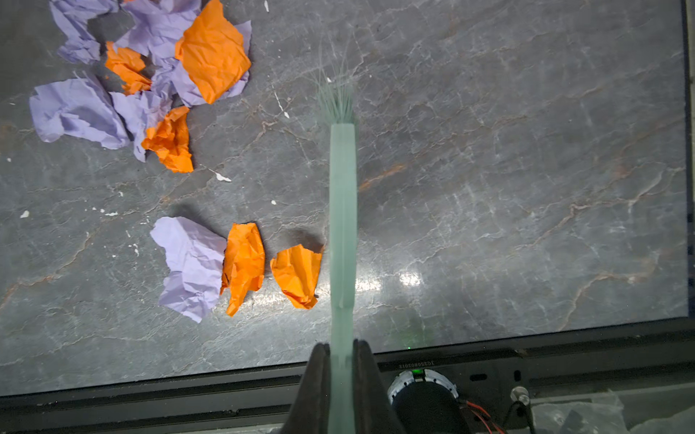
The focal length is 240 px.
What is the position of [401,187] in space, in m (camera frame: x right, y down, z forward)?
(0.057, -0.025, 0.225)

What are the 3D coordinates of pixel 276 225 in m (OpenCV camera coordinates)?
(-0.062, 0.009, 0.238)

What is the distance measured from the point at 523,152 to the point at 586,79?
72 millimetres

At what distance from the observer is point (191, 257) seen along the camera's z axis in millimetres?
223

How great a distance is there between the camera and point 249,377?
257 millimetres

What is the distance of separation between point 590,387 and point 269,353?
0.309 m

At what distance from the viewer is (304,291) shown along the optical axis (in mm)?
228

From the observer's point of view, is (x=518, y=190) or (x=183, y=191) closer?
(x=518, y=190)

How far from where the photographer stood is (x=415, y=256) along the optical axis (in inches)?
9.09

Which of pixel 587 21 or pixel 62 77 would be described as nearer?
pixel 587 21

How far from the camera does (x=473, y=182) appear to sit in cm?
22.0

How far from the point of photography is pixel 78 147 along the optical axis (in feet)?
0.809

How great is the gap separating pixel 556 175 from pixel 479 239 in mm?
83

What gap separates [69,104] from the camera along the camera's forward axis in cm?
23.6

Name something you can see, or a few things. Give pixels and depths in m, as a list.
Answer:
- brush [343, 206]: 0.086 m

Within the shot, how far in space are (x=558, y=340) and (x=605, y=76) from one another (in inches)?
8.69

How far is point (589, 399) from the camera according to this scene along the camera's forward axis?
227 millimetres
